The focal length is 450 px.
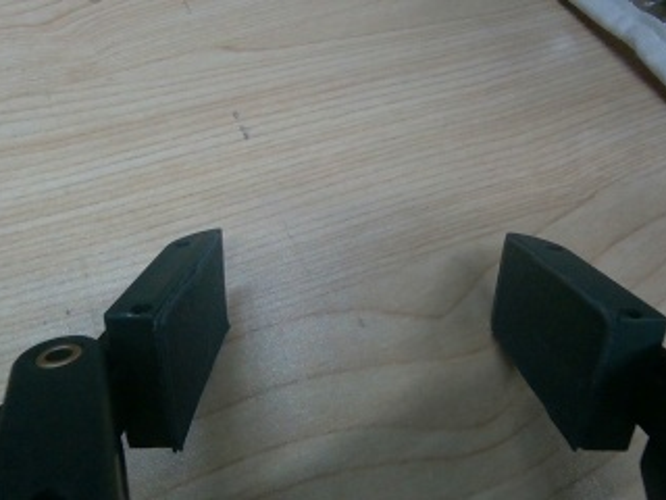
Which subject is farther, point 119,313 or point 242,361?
point 242,361

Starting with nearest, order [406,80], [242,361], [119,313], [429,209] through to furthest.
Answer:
[119,313]
[242,361]
[429,209]
[406,80]

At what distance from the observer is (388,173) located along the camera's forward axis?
127 millimetres

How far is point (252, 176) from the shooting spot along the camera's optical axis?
4.94 inches

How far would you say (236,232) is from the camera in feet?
0.384

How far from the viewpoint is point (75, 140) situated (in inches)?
5.10

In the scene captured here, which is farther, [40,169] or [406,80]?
[406,80]

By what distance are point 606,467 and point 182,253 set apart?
0.311ft

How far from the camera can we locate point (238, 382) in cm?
9.9

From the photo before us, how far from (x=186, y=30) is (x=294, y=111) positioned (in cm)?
5.4

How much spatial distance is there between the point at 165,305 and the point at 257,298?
4.3cm

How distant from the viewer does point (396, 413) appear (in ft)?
0.318

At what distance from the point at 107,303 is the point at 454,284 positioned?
0.277ft

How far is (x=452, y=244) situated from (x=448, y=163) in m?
0.026

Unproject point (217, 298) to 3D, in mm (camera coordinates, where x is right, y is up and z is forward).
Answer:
(-23, -10, 88)

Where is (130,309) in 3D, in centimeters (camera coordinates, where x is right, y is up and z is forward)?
(-2.9, -0.9, 6.5)

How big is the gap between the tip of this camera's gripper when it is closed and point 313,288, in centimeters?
1.2

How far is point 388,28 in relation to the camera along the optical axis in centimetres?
15.7

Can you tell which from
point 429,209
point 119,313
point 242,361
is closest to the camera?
point 119,313

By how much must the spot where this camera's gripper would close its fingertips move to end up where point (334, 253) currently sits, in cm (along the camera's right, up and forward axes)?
(-0.6, 0.7, 0.1)

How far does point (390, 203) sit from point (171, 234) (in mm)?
58

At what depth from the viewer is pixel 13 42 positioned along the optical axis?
0.488 feet

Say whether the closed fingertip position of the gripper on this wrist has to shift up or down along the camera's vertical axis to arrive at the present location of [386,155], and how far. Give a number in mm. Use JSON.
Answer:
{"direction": "up", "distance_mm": 35}

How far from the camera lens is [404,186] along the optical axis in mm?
125

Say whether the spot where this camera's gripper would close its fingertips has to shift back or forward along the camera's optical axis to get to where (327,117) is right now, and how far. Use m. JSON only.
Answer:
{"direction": "forward", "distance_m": 0.023}

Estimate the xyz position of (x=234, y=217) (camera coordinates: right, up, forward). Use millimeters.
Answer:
(-26, 9, 119)
